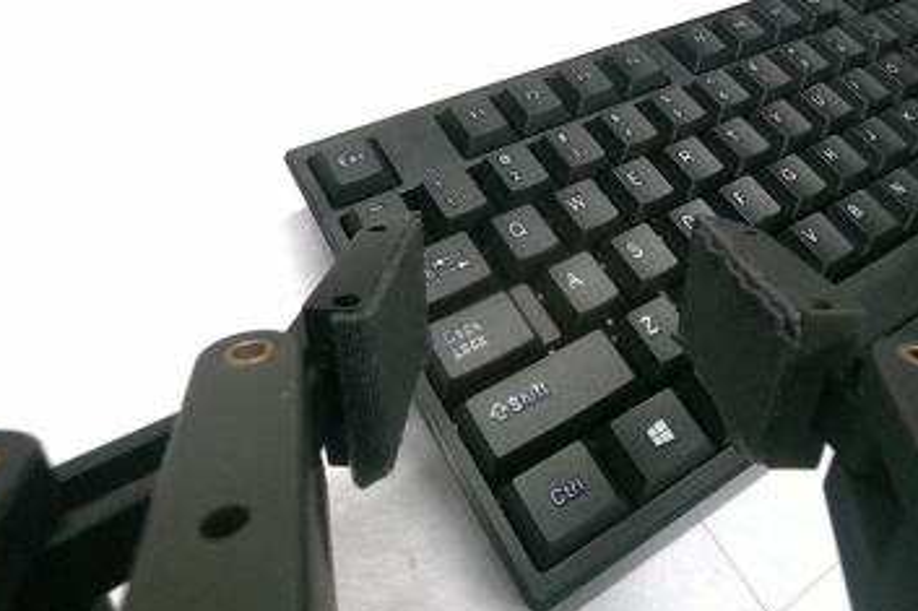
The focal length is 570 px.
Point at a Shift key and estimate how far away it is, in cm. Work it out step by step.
Location: (526, 414)
Edge pixels: (469, 449), (623, 361)
Apparent size = √((623 - 469)² + (449 - 361)²) = 177 px
Physical size ≈ 3.9 cm
Depth = focal length × physical size / apparent size = 570 × 3.9 / 177 = 12.6 cm
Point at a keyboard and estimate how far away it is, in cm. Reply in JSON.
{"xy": [849, 123], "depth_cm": 17.9}
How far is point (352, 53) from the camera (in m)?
0.20
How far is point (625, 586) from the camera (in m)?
0.12
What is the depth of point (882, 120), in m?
0.18
